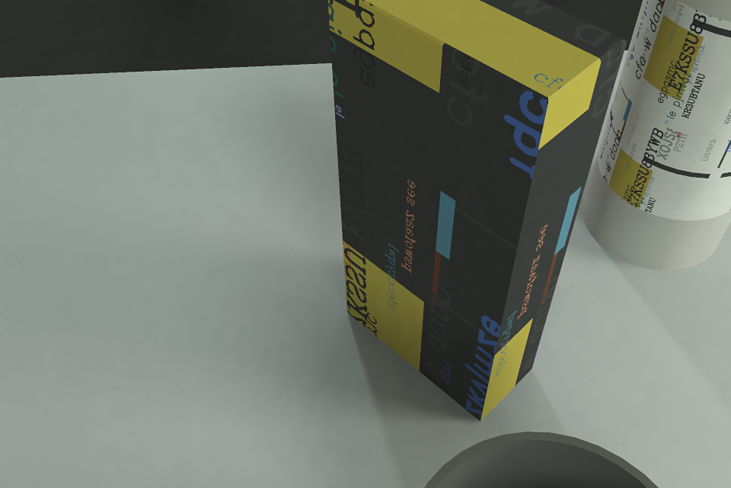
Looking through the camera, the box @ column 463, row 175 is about 25.1 centimeters away.
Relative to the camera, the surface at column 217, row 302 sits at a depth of 39.4 centimeters.
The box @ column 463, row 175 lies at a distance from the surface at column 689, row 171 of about 15.3 centimeters.
